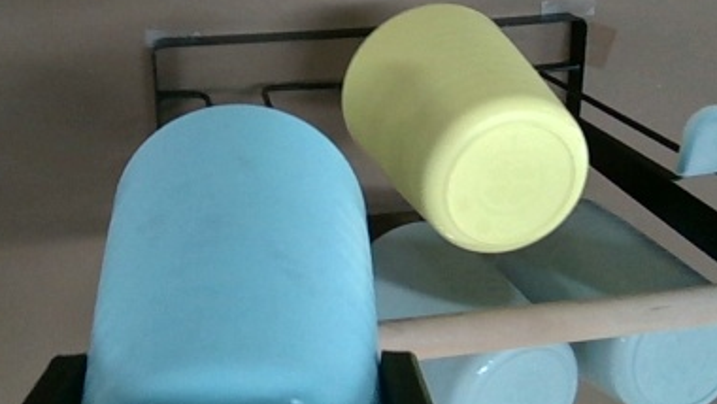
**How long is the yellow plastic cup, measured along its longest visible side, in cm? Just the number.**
10

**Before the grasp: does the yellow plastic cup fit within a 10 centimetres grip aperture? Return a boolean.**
True

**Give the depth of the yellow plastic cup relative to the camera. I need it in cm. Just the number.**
23

